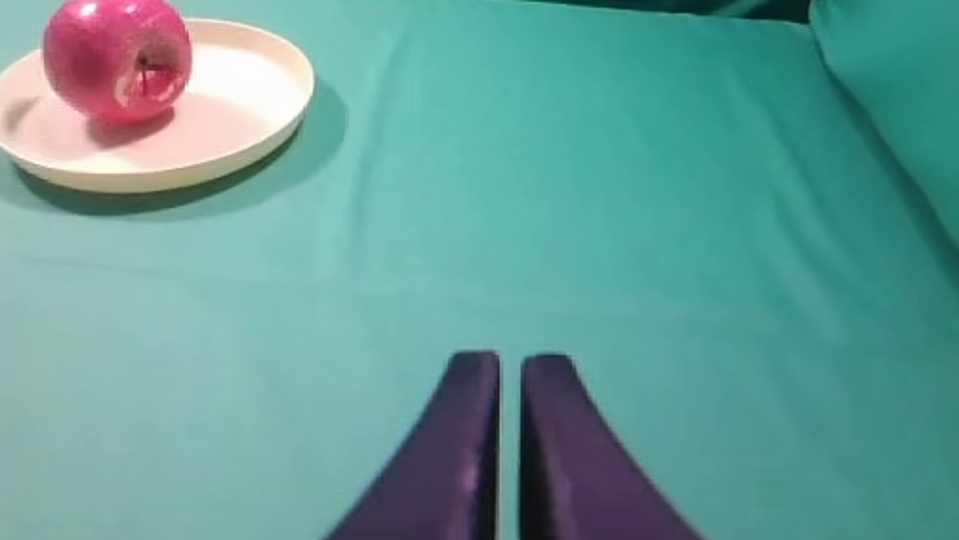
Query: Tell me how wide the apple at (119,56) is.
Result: Roughly 8.1 centimeters.
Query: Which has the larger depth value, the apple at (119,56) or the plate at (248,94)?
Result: The plate.
